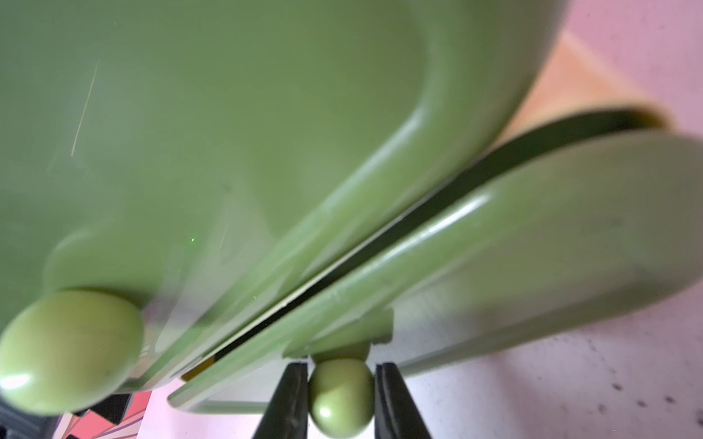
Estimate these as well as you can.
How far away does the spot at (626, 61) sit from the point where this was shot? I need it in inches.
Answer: 4.0 inches
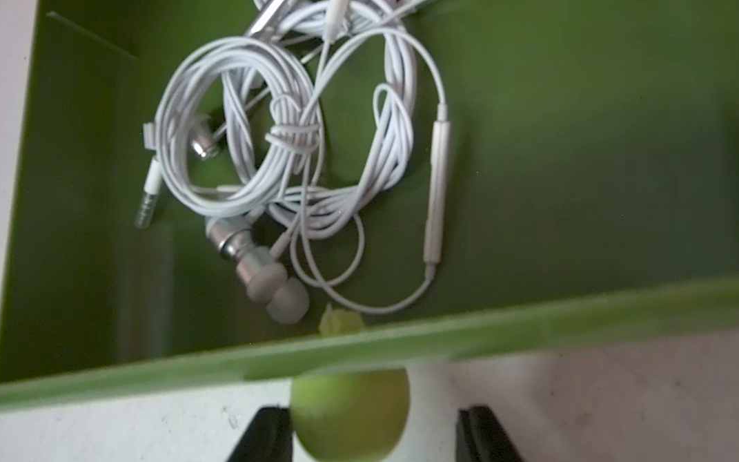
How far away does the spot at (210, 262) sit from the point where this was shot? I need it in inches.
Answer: 6.4 inches
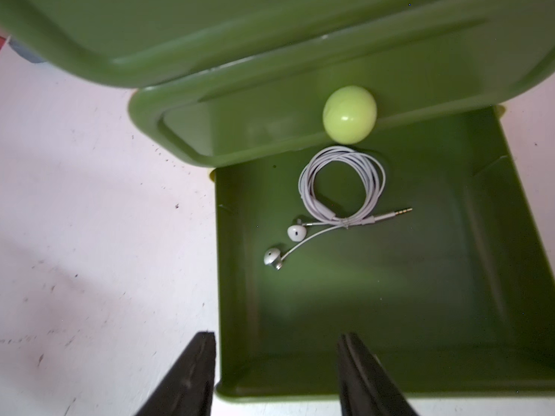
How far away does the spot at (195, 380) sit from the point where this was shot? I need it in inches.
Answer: 2.9 inches
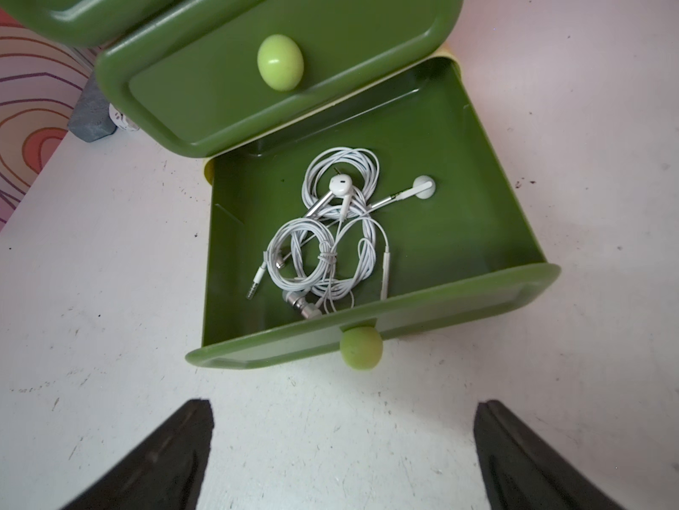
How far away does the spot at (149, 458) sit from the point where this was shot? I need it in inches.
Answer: 2.8 inches
